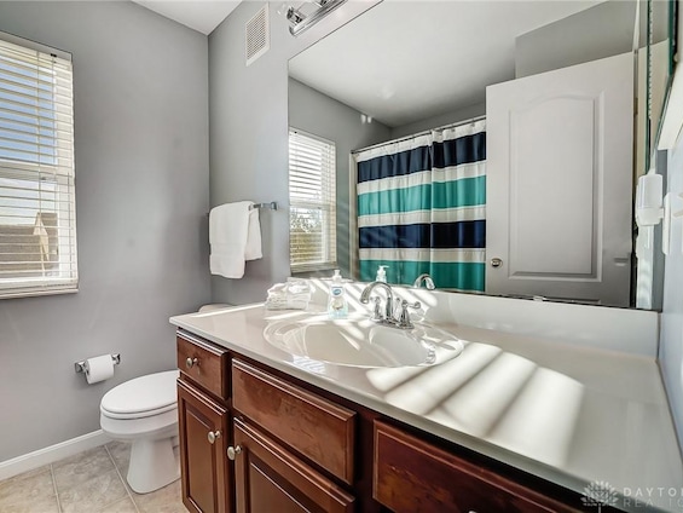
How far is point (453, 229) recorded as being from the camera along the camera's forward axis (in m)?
1.10

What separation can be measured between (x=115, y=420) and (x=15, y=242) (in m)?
0.98

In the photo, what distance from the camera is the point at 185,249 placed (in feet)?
6.99

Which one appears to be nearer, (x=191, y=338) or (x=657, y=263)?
(x=657, y=263)

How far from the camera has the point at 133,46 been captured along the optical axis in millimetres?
1885

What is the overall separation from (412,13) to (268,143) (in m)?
0.91

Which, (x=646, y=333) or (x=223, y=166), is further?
(x=223, y=166)

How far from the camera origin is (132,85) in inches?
74.1

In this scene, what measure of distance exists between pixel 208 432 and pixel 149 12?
232 centimetres

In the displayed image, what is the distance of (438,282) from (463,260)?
115 millimetres

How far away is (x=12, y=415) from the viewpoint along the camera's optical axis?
1.55 meters

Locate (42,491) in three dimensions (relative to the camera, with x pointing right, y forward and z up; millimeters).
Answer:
(-1365, 1455, -1074)

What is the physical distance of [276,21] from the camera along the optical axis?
171 centimetres

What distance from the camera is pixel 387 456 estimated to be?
23.4 inches

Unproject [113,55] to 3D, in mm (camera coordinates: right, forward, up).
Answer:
(-1291, 1813, 1135)

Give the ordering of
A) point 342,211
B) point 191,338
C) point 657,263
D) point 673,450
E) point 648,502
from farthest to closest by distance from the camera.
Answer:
point 342,211 > point 191,338 > point 657,263 > point 673,450 > point 648,502

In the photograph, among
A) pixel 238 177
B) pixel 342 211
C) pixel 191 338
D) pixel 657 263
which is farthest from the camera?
pixel 238 177

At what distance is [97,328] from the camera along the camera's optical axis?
70.0 inches

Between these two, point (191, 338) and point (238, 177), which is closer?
point (191, 338)

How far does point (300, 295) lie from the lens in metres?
1.45

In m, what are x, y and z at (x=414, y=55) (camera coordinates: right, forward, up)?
(0.26, 1.21, 0.73)

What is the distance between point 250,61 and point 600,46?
5.40 ft

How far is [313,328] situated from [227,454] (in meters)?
0.46
